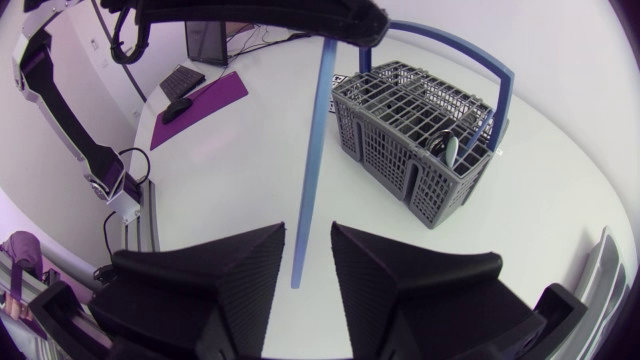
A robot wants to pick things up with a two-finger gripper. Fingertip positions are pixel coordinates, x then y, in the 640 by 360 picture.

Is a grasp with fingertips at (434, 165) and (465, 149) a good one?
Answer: Yes

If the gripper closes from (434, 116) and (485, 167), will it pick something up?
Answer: No

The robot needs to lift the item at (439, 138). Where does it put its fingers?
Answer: [[432, 150], [461, 141]]

